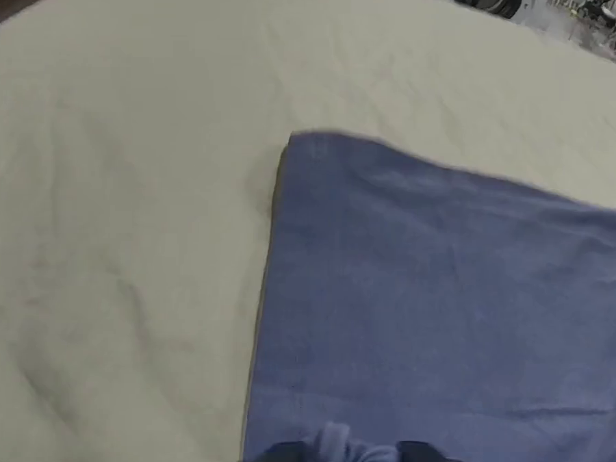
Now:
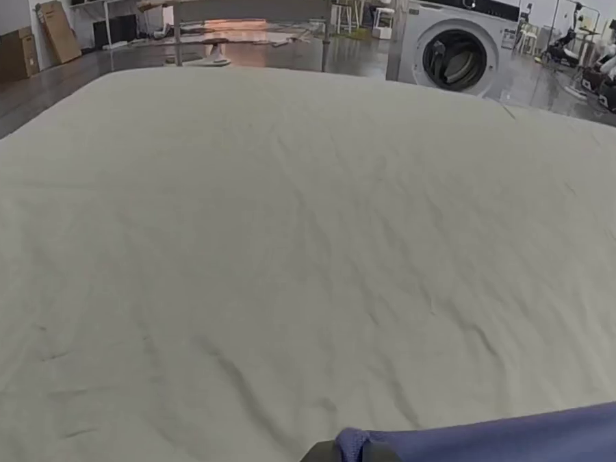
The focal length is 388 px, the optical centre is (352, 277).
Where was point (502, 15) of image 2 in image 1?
out of view
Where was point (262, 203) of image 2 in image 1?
[230, 89]
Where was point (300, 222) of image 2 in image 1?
[272, 111]
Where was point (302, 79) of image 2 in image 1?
out of view
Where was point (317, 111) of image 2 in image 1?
[322, 7]
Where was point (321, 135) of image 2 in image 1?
[321, 28]
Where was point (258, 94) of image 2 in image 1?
out of view
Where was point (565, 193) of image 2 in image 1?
[604, 130]
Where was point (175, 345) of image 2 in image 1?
[73, 255]
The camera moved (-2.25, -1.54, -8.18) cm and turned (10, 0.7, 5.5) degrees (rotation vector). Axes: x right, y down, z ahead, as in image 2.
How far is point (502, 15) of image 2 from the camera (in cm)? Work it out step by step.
In image 1: out of view, so can't triangulate
Depth by eye ≈ 156.0 cm
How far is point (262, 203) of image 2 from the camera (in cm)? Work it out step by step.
In image 1: (230, 89)
Lens distortion: too large to triangulate
Depth by eye ≈ 37.9 cm
